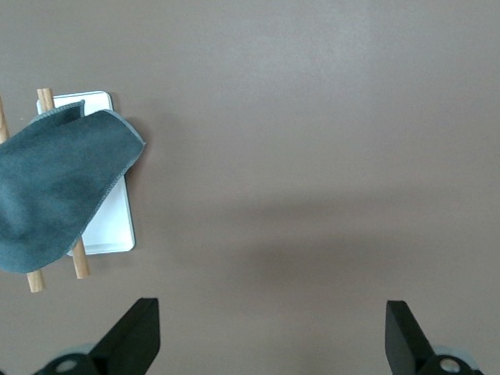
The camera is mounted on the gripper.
**Question:** Shift needed to aim at the towel at (46, 180), excluding any forward motion (m)?
**Answer:** left by 0.288; up by 0.014

**Question:** How far is the towel at (46, 180) beyond where the jaws currently end, along the gripper axis (m)? Leave out the unit.
**Answer:** 0.285

